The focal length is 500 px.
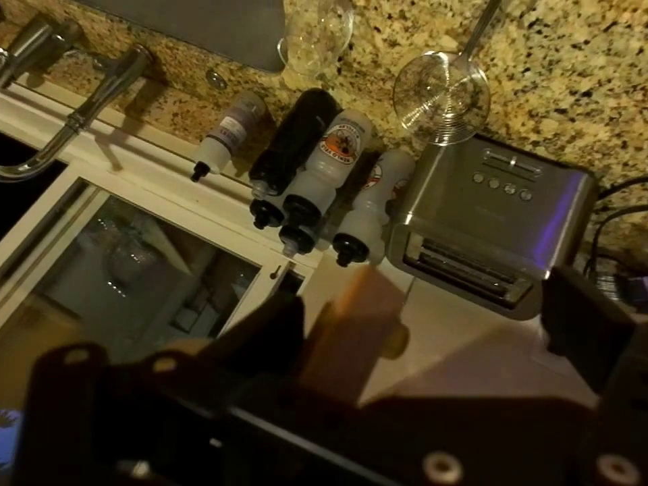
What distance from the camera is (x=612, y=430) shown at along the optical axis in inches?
2.99

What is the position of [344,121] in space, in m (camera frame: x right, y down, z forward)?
(0.036, -0.213, 0.871)

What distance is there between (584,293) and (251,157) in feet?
3.042

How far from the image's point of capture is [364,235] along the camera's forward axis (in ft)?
2.748

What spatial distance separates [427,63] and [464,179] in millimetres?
177

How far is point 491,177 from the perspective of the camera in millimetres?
731

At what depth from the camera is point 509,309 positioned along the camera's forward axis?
78.7cm

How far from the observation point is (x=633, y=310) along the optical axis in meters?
0.820

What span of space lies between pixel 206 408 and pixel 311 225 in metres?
0.743

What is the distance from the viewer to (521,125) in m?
0.733

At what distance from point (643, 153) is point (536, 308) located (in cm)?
25.6

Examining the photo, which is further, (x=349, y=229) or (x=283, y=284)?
(x=283, y=284)

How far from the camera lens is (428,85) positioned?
75.2 centimetres

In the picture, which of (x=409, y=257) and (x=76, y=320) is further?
(x=76, y=320)

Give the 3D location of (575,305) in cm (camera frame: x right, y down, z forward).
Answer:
(7.1, 1.8, 14.1)

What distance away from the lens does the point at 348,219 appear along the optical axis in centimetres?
86.0

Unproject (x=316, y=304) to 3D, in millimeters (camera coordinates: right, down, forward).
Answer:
(-14, 112, 910)

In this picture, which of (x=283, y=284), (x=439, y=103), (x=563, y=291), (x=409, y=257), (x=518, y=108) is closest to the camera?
(x=563, y=291)

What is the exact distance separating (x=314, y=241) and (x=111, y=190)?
52.0cm

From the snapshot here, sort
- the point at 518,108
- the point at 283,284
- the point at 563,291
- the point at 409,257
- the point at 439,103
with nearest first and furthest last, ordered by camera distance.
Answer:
the point at 563,291
the point at 518,108
the point at 439,103
the point at 409,257
the point at 283,284

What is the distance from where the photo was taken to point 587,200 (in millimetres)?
729

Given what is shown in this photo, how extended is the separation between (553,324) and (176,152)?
1008mm

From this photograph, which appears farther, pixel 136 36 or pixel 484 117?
pixel 136 36
